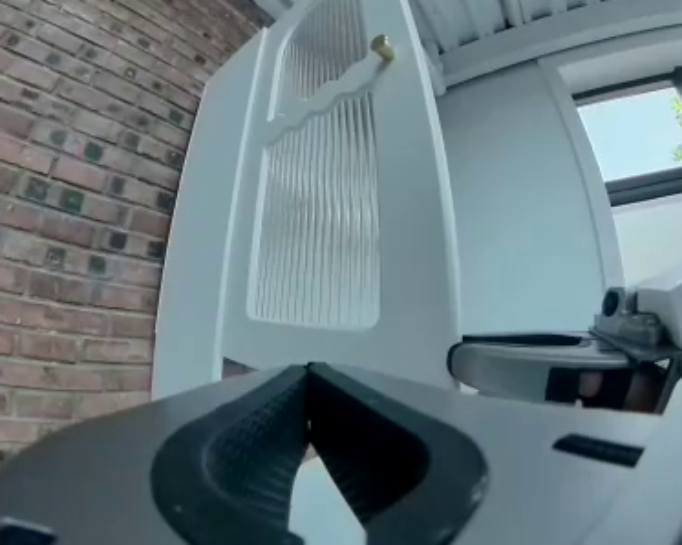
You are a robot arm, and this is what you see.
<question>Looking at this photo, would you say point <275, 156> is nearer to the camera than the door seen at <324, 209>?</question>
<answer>No.</answer>
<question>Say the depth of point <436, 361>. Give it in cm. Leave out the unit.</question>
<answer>18.4</answer>
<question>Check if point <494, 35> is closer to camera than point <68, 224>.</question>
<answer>No.</answer>
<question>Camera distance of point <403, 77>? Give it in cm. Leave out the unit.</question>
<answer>21.3</answer>
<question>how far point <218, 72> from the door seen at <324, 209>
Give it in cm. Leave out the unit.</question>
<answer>57.6</answer>
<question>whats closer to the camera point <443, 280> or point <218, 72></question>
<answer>point <443, 280></answer>
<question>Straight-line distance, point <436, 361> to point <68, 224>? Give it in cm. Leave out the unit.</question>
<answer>63.4</answer>
